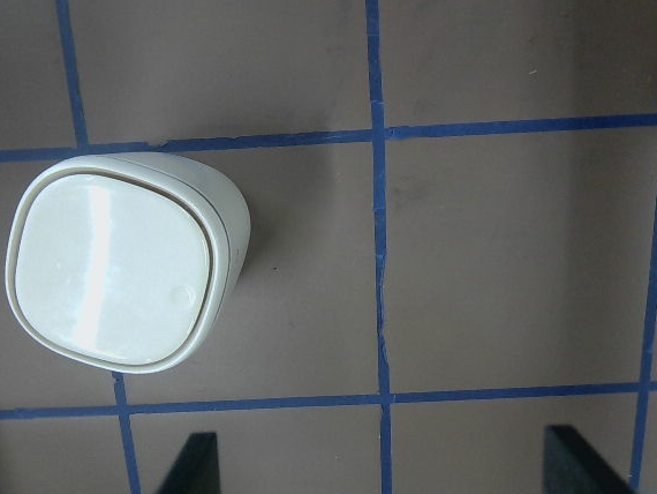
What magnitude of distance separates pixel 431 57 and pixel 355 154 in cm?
9.6

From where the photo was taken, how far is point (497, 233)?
0.448 meters

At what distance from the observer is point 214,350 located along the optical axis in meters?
0.482

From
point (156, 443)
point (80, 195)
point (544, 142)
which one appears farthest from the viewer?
point (156, 443)

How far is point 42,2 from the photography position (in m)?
0.414

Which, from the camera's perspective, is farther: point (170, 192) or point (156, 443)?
point (156, 443)

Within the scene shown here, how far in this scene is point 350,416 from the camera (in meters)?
0.494

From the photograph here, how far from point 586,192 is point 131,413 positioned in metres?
0.449

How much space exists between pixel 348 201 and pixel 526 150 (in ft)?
0.494

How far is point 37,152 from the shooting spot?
0.444 metres

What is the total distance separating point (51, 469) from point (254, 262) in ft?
0.955

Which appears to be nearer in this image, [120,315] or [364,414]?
[120,315]

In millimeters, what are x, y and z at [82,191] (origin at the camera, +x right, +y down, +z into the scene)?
(-142, -32, 312)

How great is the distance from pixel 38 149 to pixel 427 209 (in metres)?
0.325

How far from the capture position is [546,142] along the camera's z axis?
428mm

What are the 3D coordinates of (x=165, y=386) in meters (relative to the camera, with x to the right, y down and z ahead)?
(-0.149, 0.127, 0.493)

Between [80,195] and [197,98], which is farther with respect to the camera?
[197,98]

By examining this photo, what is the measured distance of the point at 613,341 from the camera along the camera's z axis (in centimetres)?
46.8

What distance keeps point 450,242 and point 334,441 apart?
0.216 metres

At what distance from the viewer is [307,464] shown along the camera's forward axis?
508mm

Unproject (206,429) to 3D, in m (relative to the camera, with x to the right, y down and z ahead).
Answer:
(-0.114, 0.171, 0.502)

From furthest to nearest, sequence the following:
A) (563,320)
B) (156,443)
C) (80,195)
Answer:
(156,443) > (563,320) > (80,195)

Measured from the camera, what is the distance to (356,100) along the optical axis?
0.425 meters
